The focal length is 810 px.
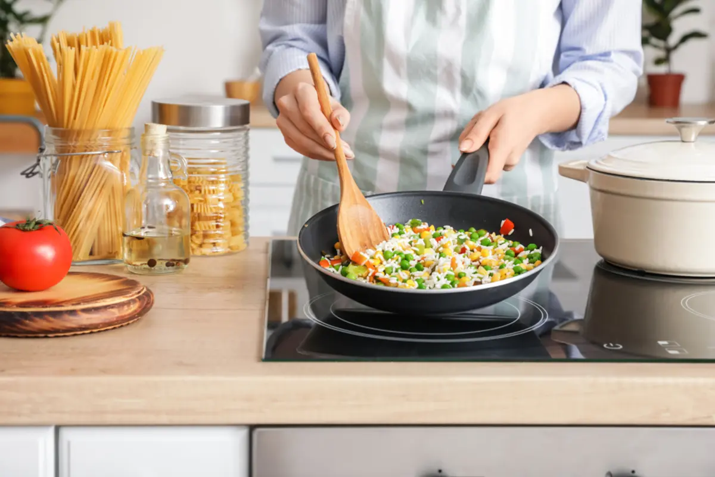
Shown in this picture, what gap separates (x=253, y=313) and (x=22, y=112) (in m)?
2.46

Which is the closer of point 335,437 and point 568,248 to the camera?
point 335,437

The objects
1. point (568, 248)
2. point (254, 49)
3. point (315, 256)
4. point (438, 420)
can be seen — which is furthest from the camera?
point (254, 49)

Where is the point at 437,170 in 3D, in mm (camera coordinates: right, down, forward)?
(137, -117, 1394)

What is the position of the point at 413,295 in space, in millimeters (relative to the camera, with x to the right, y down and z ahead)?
(54, 54, 774)

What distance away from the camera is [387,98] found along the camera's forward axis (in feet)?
4.59

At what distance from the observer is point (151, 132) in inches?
40.5

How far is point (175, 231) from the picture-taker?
3.42 feet

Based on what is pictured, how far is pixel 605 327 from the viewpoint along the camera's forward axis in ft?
2.73

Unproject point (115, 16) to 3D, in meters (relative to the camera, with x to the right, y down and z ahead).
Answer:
(-0.98, -0.90, 3.28)

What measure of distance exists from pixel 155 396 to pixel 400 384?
0.68 feet

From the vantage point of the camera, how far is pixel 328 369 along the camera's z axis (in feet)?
2.32

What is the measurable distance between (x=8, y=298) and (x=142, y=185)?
278mm

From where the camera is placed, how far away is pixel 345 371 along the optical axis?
0.70 metres

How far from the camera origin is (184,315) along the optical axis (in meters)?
0.85

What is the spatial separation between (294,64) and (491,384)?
0.86m

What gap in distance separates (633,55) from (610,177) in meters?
0.50

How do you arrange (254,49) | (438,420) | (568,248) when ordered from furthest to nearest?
(254,49)
(568,248)
(438,420)

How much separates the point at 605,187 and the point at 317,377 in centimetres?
53

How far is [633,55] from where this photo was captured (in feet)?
4.69

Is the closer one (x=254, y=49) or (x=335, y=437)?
(x=335, y=437)

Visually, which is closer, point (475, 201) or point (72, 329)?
point (72, 329)

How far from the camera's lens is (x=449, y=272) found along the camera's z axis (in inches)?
33.9
